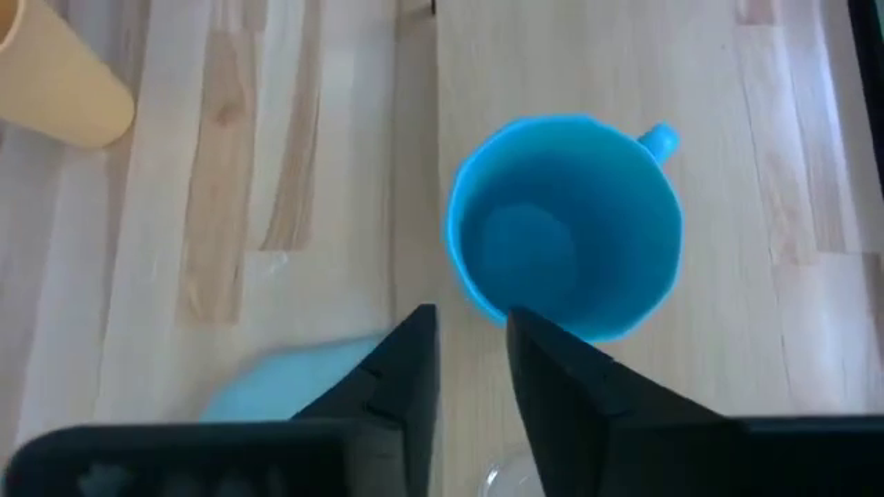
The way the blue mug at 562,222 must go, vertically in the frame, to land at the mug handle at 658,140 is up.
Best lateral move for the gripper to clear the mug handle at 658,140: left.
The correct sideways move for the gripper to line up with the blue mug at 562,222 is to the right.
